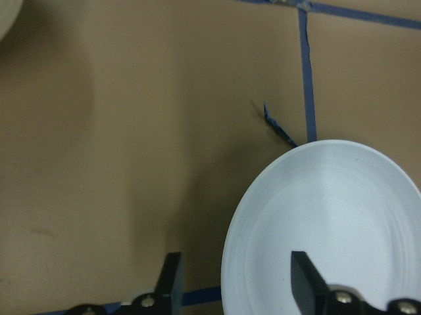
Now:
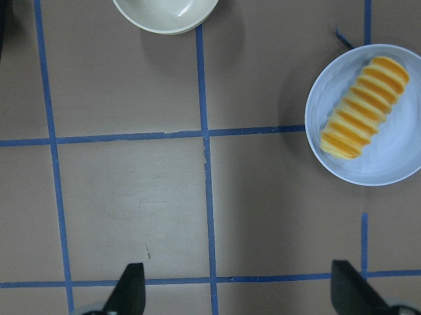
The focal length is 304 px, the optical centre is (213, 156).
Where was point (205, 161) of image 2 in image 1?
out of view
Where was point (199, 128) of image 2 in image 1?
out of view
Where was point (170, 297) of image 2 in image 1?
out of view
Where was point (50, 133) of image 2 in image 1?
out of view
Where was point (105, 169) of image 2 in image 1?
out of view
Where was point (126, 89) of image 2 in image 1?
out of view
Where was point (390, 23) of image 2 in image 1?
[338, 107]
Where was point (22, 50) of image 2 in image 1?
out of view
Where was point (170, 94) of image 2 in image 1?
out of view
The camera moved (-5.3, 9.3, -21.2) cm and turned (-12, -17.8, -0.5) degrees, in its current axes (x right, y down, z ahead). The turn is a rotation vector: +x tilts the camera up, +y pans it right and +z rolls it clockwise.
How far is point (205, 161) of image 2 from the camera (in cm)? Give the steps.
Same point in image 1: out of view, so can't triangulate
Depth by eye ≈ 47.6 cm
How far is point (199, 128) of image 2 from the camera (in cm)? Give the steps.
Same point in image 1: out of view, so can't triangulate
Depth by eye ≈ 47.0 cm
